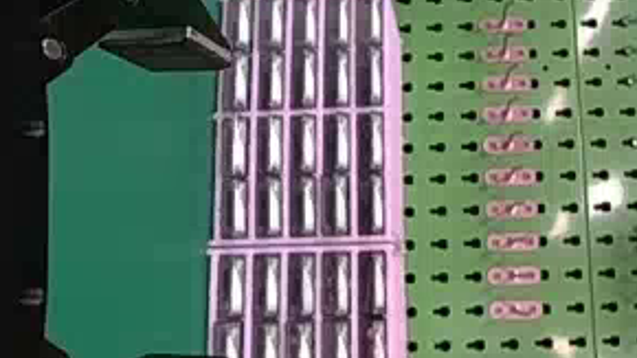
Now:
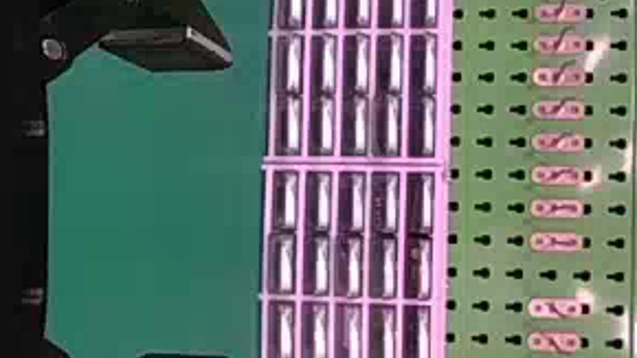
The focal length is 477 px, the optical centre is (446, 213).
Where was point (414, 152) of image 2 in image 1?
[364, 231]
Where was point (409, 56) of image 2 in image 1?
[356, 134]
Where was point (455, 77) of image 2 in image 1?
[407, 149]
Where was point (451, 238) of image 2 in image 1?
[409, 311]
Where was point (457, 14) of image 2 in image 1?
[406, 87]
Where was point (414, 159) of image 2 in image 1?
[364, 237]
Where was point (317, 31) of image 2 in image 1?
[262, 113]
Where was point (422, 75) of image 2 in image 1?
[370, 153]
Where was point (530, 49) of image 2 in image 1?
[479, 119]
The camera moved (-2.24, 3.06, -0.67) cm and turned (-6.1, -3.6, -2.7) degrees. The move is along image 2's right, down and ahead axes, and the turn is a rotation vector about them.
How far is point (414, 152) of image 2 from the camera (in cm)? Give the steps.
In image 1: (364, 231)
Lens distortion: small
Corrected for the turn = (364, 231) rotated by (6.1, 3.6, 2.7) degrees = (395, 177)
Disparity in y = 177 - 152 = 25 px
Pixels from centre = 177 - 213 = -36 px
Depth = (focal length × move down - pixels from centre × move ahead) / disparity = (477 × 3.06 - (-36) × (-0.67)) / 25 = (1459.62 - 24.12) / 25 = 1435.5 / 25 = 57.4 cm
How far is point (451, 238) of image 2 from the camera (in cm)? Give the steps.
In image 1: (409, 311)
Lens distortion: small
Corrected for the turn = (409, 311) rotated by (6.1, 3.6, 2.7) degrees = (436, 258)
Disparity in y = 258 - 238 = 20 px
Pixels from centre = 258 - 213 = 45 px
Depth = (focal length × move down - pixels from centre × move ahead) / disparity = (477 × 3.06 - 45 × (-0.67)) / 20 = (1459.62 - (-30.15)) / 20 = 1489.77 / 20 = 74.5 cm
